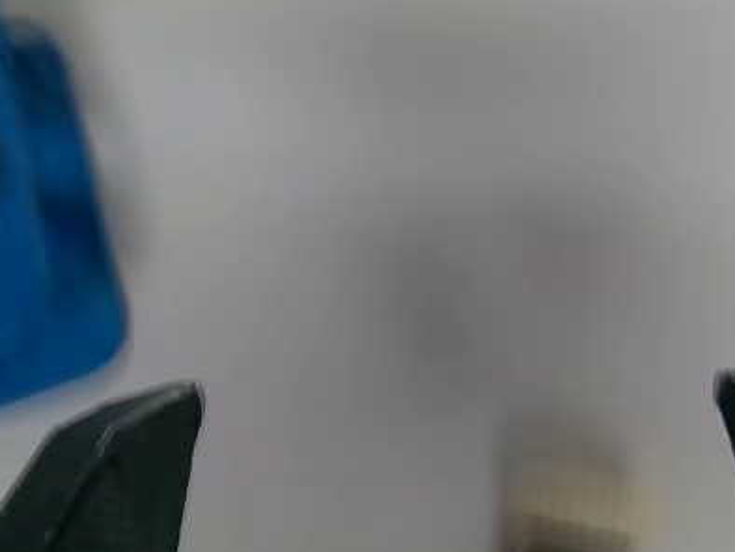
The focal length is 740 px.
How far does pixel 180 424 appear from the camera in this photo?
0.092m

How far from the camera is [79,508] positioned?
0.065 metres

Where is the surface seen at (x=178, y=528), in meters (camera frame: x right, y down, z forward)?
(-0.023, 0.031, 0.090)

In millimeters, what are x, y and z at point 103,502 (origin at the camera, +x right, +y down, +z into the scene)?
(-25, 21, 69)

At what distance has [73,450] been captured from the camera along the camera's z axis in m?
0.071

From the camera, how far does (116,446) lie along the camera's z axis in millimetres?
73

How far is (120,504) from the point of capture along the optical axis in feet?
0.238

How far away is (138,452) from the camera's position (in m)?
0.078

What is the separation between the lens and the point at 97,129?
23.9cm

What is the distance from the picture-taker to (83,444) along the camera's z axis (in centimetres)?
7.2

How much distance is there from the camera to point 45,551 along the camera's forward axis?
0.059 meters

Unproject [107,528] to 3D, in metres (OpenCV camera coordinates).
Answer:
(-0.025, 0.024, 0.069)
